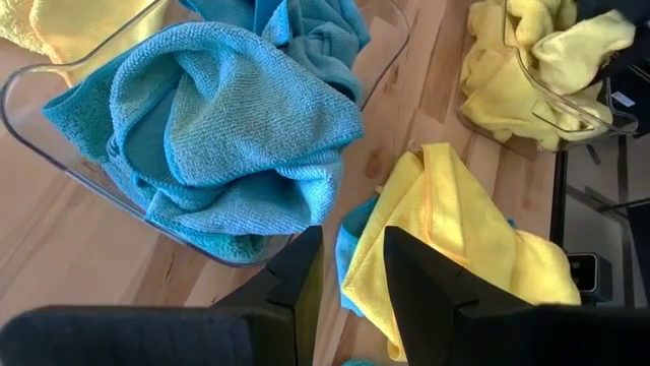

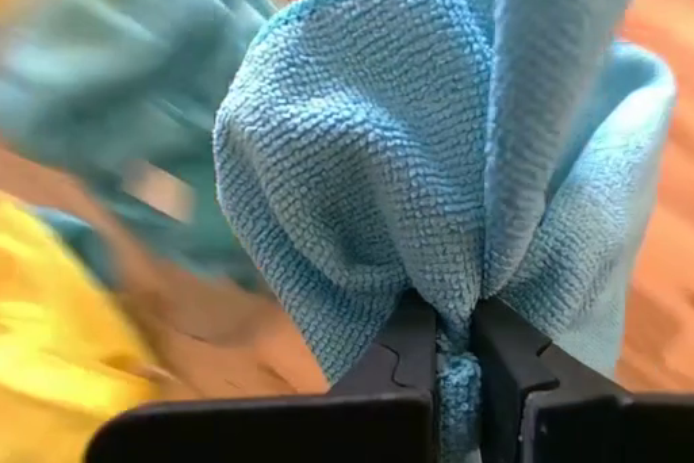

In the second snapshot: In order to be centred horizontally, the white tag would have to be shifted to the right.
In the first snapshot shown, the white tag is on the right.
